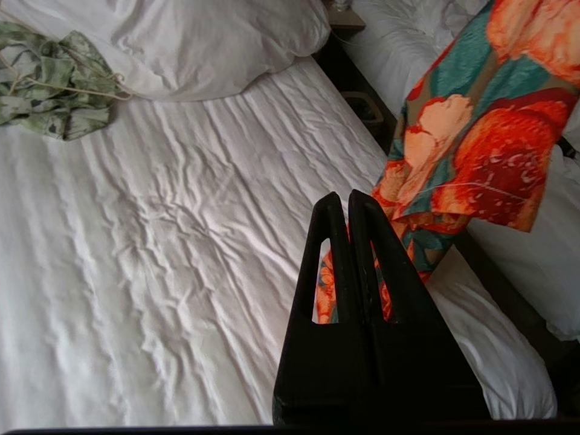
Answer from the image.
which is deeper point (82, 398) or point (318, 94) Point (318, 94)
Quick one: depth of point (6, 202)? 0.750 m
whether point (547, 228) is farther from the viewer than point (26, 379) Yes
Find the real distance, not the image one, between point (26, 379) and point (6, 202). 0.346 m
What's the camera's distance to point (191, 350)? 0.664 m
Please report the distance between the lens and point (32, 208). 0.754 m
